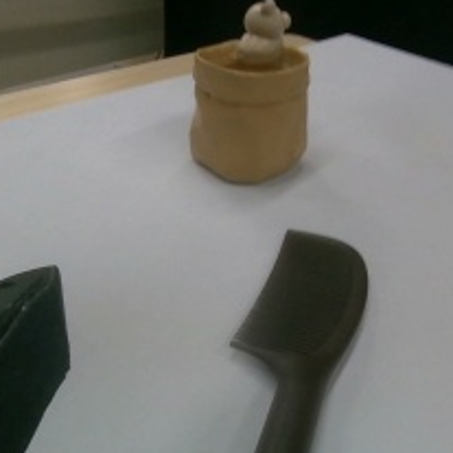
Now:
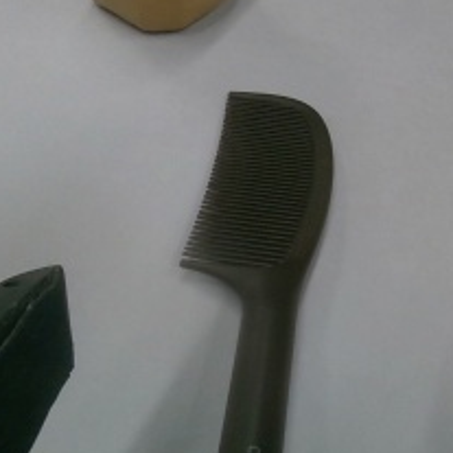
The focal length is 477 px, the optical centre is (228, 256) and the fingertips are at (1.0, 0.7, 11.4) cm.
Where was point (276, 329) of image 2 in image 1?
[304, 401]
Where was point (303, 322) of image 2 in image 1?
[329, 409]
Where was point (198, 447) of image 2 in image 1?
out of view
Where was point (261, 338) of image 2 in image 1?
[290, 406]
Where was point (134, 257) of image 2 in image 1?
[191, 336]
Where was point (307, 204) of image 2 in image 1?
[342, 314]
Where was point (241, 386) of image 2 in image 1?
[268, 439]
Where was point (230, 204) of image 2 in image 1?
[277, 307]
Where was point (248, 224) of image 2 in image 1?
[289, 322]
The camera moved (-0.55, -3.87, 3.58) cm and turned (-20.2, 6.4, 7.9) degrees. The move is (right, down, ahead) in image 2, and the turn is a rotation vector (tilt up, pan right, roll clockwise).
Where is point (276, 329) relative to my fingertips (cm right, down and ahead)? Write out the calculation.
Match in image 1: (304, 401)
Lens distortion: small
With the camera's turn undone = (304, 401) rotated by (20.2, -6.4, -7.9) degrees = (255, 221)
Shift in y = 221 − 329 = -108 px
Pixels from centre = 221 − 256 = -35 px
Depth = (focal length × move down − pixels from centre × move ahead) ÷ shift = (477 × (-3.87) − (-35) × 3.58) ÷ (-108) = (-1845.99 − (-125.3)) ÷ (-108) = -1720.69 ÷ (-108) = 15.9 cm
Right of the camera = (x − centre x) × depth ÷ focal length = (276 − 228) × 15.9 ÷ 477 = 1.6 cm
Down from the camera = (y − centre y) × depth ÷ focal length = (329 − 256) × 15.9 ÷ 477 = 2.4 cm
Offset = (right, down, depth) − fingertips = (1.6, 2.4, 15.9) − (1.0, 0.7, 11.4) = (0.6, 1.7, 4.5) cm
Between the fingers? no
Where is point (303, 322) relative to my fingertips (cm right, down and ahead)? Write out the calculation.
Match in image 1: (329, 409)
Lens distortion: small
With the camera's turn undone = (329, 409) rotated by (20.2, -6.4, -7.9) degrees = (278, 224)
Shift in y = 224 − 322 = -98 px
Pixels from centre = 224 − 256 = -32 px
Depth = (focal length × move down − pixels from centre × move ahead) ÷ shift = (477 × (-3.87) − (-32) × 3.58) ÷ (-98) = (-1845.99 − (-114.56)) ÷ (-98) = -1731.43 ÷ (-98) = 17.7 cm
Right of the camera = (x − centre x) × depth ÷ focal length = (303 − 228) × 17.7 ÷ 477 = 2.8 cm
Down from the camera = (y − centre y) × depth ÷ focal length = (322 − 256) × 17.7 ÷ 477 = 2.4 cm
Offset = (right, down, depth) − fingertips = (2.8, 2.4, 17.7) − (1.0, 0.7, 11.4) = (1.8, 1.7, 6.3) cm
Between the fingers? no
